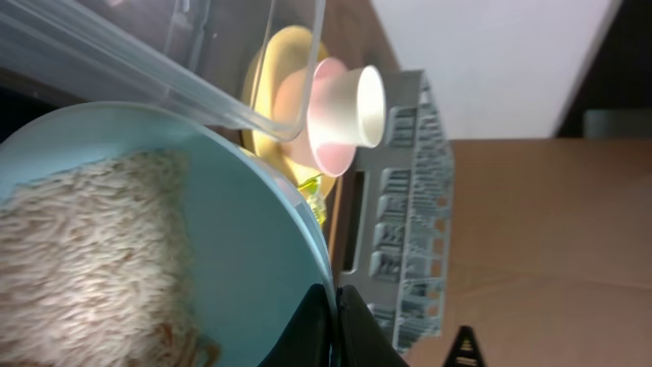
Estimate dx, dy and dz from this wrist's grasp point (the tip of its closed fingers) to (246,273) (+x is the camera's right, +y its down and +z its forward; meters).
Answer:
(-0.031, 0.001, 0.033)

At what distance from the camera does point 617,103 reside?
2.481 feet

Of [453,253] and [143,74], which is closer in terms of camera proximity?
[143,74]

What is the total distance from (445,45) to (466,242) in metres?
0.618

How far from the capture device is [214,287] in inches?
5.22

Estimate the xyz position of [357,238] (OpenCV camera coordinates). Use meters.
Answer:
(0.040, 0.076, 0.469)

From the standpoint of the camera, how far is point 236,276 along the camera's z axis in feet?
0.426

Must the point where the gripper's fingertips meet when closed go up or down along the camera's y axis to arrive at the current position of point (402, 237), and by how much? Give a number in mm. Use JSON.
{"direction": "down", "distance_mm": 37}

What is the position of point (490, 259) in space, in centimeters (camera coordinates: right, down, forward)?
(48.3, 22.4, 98.3)

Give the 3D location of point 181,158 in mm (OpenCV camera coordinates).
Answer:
(-50, -9, 113)

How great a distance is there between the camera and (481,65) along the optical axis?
0.687m

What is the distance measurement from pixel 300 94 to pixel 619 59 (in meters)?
0.735

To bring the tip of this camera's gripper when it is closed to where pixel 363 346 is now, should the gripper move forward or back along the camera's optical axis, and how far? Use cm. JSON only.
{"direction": "back", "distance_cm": 3.5}

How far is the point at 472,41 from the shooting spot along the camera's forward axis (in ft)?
2.035

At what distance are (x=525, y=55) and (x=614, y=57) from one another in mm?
156

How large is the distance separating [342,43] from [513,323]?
2.947ft

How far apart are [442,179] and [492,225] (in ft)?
0.896

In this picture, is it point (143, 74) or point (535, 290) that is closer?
point (143, 74)

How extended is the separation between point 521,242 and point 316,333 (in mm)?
1070

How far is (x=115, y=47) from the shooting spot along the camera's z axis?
9.7cm

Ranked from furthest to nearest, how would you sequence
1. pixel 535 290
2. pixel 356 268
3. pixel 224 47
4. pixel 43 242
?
pixel 535 290 → pixel 356 268 → pixel 224 47 → pixel 43 242

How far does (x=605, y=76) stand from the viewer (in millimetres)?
672

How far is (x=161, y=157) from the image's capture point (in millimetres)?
113

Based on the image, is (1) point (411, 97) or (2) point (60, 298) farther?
(1) point (411, 97)

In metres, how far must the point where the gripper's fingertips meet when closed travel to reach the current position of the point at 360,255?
0.375

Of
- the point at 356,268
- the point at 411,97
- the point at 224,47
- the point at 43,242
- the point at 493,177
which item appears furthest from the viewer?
the point at 493,177

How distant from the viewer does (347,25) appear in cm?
48.5
